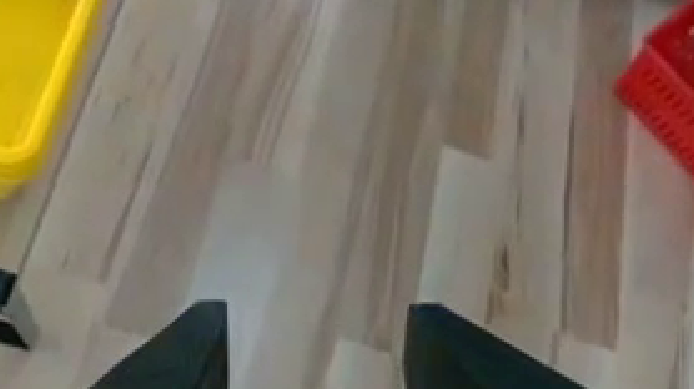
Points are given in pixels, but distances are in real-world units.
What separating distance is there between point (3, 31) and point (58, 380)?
0.194 metres

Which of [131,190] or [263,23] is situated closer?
[131,190]

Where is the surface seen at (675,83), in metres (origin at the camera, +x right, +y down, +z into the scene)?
(0.212, -0.072, 0.553)

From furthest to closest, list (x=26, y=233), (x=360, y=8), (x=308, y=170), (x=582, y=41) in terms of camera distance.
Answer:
(x=582, y=41) → (x=360, y=8) → (x=308, y=170) → (x=26, y=233)

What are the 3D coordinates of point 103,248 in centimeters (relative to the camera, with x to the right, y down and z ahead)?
(-13.7, 3.0, 44.0)

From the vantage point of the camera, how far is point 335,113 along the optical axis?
52.2cm

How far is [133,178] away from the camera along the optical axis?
0.461 meters

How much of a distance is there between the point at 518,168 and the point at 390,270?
122mm

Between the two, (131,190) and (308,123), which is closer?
(131,190)

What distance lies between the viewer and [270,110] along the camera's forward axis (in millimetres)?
508

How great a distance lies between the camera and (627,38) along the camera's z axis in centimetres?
62.9

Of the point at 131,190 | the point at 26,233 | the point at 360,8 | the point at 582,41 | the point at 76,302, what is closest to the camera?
the point at 26,233

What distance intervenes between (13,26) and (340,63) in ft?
0.881

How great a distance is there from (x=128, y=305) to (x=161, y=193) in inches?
2.74

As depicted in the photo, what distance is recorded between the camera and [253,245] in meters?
0.470

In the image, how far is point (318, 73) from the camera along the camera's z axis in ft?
1.737

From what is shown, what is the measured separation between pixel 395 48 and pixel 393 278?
0.163m

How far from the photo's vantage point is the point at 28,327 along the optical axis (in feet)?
1.338

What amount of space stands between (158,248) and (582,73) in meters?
0.335

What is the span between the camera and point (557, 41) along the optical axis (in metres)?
0.606

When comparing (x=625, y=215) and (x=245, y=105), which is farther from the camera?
(x=625, y=215)

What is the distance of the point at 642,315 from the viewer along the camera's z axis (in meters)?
0.539

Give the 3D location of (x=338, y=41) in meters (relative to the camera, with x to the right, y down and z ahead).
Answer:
(-0.008, -0.102, 0.544)
